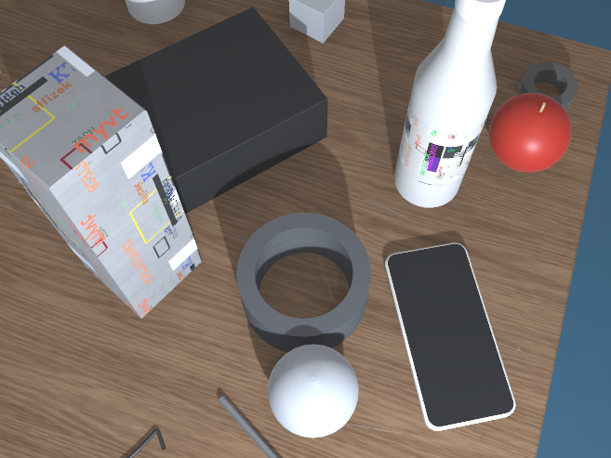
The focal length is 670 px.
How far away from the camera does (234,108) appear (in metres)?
0.575

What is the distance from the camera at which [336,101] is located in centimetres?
65.0

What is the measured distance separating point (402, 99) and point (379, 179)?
94 millimetres

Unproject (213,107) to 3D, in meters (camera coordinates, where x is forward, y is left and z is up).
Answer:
(0.576, 0.078, 0.104)

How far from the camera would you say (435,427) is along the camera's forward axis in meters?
0.506

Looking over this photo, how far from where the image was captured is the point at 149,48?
681 mm

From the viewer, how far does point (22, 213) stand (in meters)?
0.600

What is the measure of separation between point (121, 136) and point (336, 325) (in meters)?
0.213

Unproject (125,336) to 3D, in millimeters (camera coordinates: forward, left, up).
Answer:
(548, 146, -87)

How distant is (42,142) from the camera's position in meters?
0.375

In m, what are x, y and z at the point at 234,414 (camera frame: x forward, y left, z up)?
(0.514, 0.054, -0.142)

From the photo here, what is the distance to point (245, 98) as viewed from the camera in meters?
0.579

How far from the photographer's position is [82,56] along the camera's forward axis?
0.678 meters

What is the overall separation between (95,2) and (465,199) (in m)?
0.433

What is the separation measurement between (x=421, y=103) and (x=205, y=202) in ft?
0.717

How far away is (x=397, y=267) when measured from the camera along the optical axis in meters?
0.564

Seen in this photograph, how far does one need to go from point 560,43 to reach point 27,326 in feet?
1.873

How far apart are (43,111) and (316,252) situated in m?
0.262
